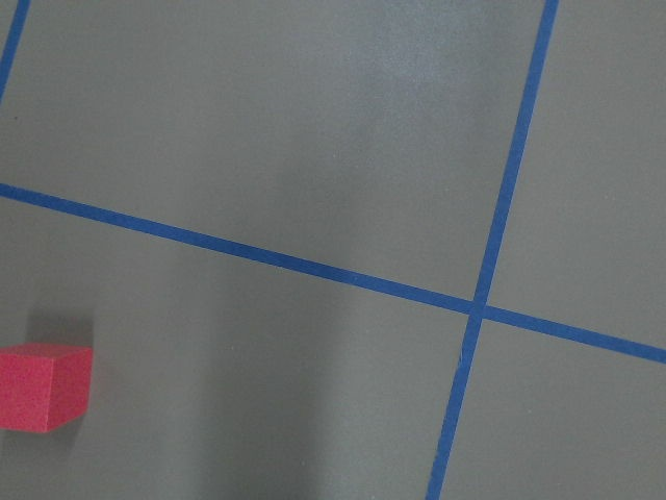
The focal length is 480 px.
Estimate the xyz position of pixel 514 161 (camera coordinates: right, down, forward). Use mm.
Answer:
(136, -64, 359)

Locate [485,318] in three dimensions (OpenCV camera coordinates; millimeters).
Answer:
(113, 52, 355)

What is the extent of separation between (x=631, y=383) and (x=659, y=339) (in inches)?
1.52

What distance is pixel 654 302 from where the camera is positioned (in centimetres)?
35.1

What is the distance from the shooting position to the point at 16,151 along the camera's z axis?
0.374m

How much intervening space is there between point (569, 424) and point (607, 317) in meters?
0.083

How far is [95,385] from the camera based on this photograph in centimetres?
36.3

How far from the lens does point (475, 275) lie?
1.171 ft

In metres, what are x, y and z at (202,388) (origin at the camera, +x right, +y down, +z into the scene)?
(-0.098, 0.105, 0.361)

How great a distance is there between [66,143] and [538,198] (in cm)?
36.3

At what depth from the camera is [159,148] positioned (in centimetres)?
37.0

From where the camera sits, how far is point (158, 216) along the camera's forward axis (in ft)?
1.206

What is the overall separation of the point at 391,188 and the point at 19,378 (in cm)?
28.6

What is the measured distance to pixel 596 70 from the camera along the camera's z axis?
36.0 centimetres

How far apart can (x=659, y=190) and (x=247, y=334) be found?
0.325 m

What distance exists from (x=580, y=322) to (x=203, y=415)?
288 mm

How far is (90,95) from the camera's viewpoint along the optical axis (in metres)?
0.373

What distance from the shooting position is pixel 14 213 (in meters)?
0.371
